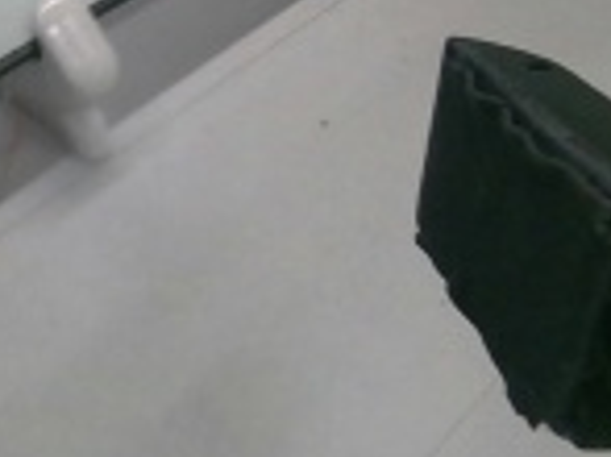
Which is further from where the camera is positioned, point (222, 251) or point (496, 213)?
point (222, 251)

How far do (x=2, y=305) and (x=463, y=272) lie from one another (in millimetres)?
104

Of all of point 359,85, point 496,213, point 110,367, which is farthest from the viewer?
point 359,85

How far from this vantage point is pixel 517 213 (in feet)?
0.324

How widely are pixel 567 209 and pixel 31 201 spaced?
0.132 m

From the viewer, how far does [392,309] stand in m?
0.197

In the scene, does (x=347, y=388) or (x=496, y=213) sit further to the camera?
(x=347, y=388)

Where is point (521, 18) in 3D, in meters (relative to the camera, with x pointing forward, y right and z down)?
(0.263, 0.058, -0.058)

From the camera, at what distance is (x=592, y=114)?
0.098 metres

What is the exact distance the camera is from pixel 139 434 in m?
0.168

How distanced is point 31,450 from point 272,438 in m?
0.045

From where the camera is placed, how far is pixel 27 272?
18.2 cm

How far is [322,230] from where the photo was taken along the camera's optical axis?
0.205 meters

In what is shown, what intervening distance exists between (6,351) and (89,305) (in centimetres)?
1.9

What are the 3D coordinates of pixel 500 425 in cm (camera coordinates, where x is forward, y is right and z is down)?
(18.8, 3.6, 3.8)

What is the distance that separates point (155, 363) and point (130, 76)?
0.079 meters

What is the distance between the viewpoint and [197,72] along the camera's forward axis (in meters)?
0.226

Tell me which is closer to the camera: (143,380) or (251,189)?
(143,380)

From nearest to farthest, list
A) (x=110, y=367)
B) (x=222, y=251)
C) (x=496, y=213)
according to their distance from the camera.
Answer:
(x=496, y=213), (x=110, y=367), (x=222, y=251)

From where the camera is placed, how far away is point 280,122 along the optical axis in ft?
0.727

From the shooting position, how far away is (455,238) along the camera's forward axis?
4.37 inches

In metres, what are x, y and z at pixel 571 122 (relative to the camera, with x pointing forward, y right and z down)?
(0.095, 0.025, -0.011)

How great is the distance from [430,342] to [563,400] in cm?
10.2
